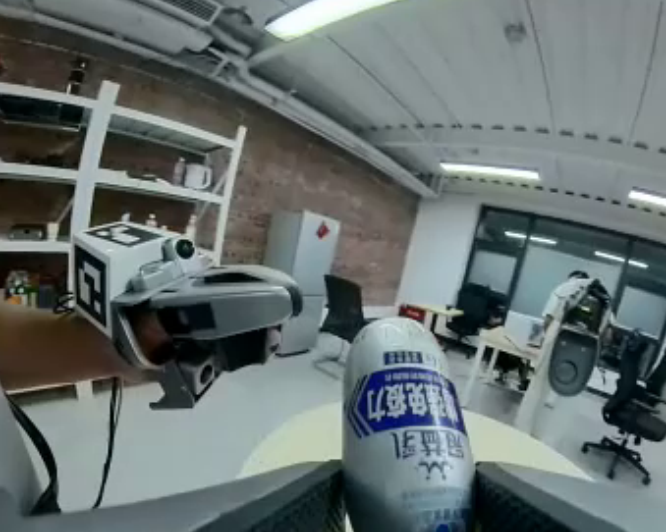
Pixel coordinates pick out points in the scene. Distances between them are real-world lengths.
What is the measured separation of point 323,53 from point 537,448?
10.673ft

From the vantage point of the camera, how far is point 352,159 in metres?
4.19

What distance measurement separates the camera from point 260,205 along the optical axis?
3328 millimetres

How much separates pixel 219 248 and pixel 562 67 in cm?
289.2

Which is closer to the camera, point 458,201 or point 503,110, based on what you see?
point 503,110

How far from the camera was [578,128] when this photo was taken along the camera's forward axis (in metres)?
2.15

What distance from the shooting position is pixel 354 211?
4.40m

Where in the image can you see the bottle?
(407, 458)

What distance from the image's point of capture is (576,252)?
381.1 centimetres

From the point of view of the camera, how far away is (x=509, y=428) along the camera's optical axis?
0.83 meters

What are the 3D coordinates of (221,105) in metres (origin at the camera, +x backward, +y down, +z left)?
(-2.802, -1.541, 1.107)

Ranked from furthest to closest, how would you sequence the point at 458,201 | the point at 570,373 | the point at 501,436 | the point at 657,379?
the point at 458,201
the point at 657,379
the point at 570,373
the point at 501,436

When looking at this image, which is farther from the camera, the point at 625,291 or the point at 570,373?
the point at 625,291

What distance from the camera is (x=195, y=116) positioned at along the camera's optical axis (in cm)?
265.9

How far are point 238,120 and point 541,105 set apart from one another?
2.83 metres

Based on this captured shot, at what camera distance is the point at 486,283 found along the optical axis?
15.773 ft

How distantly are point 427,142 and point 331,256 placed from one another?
1.82 meters

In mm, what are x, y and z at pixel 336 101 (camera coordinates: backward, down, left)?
(-3507, -1988, 20)
